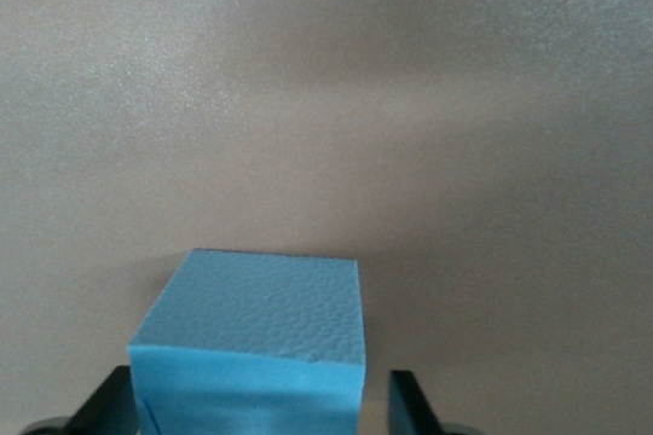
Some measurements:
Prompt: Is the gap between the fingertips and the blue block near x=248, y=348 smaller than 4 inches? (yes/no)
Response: Yes

